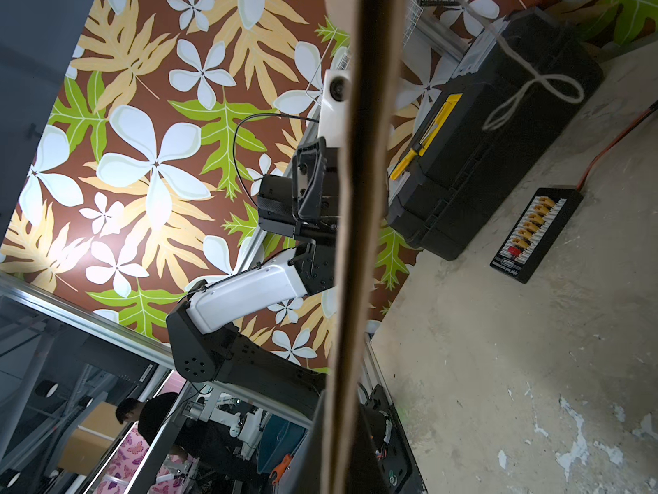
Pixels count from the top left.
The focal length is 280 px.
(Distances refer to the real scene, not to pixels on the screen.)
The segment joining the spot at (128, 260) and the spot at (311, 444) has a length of 0.833m.
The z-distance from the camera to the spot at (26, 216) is 0.684m.
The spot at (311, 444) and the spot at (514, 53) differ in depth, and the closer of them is the spot at (311, 444).
